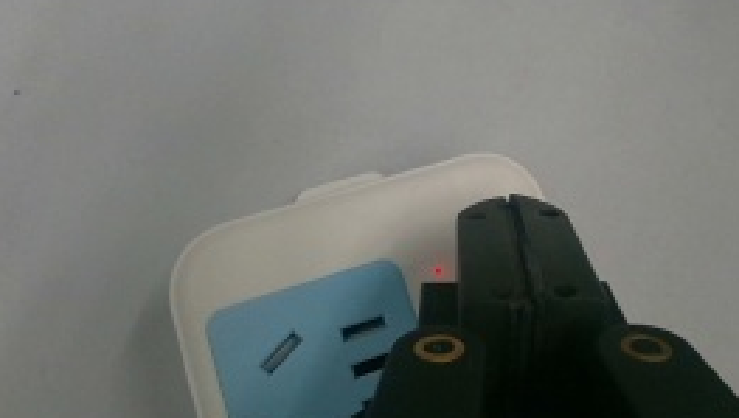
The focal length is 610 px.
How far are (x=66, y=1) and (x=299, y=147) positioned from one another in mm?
67

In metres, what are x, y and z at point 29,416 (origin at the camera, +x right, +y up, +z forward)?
(-0.068, -0.042, 0.133)

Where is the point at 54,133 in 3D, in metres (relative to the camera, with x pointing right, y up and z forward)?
(-0.070, 0.017, 0.149)

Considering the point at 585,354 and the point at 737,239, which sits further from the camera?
the point at 737,239

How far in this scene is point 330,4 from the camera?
0.520ft

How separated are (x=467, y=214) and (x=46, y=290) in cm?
9.2

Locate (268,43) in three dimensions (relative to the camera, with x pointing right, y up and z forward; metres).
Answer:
(-0.024, 0.041, 0.155)

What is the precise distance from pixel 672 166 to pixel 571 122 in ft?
0.094

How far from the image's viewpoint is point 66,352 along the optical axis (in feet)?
0.447

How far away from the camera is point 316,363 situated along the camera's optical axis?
106 mm

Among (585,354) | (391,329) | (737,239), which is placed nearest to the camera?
(585,354)

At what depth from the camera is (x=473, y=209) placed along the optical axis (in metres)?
0.113

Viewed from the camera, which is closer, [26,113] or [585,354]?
[585,354]

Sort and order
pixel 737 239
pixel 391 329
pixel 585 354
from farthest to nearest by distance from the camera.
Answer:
pixel 737 239, pixel 391 329, pixel 585 354

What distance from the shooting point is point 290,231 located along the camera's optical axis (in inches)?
4.43

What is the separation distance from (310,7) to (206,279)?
0.081m

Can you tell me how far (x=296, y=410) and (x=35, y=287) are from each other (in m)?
0.071

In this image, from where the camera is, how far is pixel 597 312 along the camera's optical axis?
7.1 cm

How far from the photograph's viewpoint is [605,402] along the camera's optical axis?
0.201ft

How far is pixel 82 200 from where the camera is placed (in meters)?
0.145

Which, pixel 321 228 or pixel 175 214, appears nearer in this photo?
pixel 321 228

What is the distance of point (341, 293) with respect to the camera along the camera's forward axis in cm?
10.9

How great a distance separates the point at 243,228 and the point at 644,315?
93 millimetres
